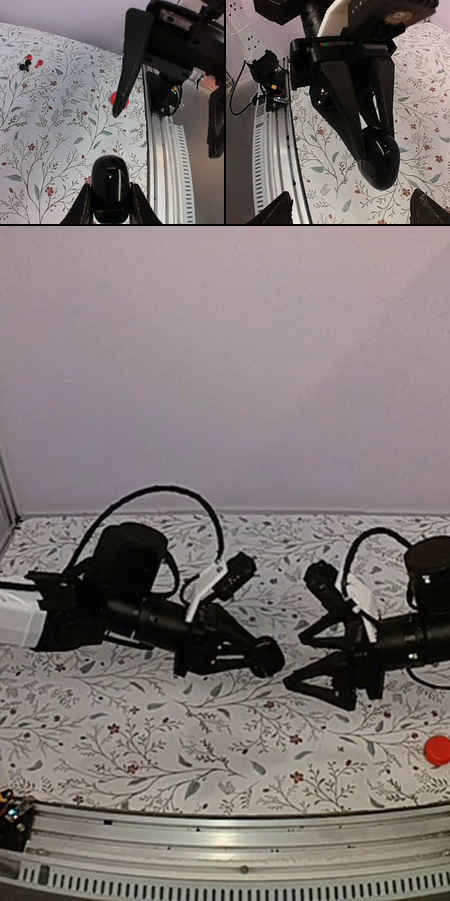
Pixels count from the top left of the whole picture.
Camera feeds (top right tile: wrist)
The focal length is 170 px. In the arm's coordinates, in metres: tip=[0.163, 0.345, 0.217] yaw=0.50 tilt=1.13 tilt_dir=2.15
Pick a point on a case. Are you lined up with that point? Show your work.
Case: pixel (379, 160)
Going straight down, the gripper lands at: (372, 217)
Gap right in the picture ≈ 0.020 m
Gap up in the picture ≈ 0.029 m
Picture right, in the arm's axes = (cos(yaw), sin(yaw)) = (cos(0.50), sin(0.50)) = (0.878, 0.479)
Picture up, in the arm's axes = (-sin(yaw), cos(yaw)) = (-0.479, 0.878)
Move = gap right × picture right + gap up × picture up = 0.020 × (0.878, 0.479) + 0.029 × (-0.479, 0.878) = (0.004, 0.035) m
Target = tip + move = (0.163, 0.345) + (0.004, 0.035) = (0.167, 0.380) m
Length of the move = √(0.004² + 0.035²) = 0.035 m
Lined up (within 0.02 m)? 0.035 ≥ 0.02, so no
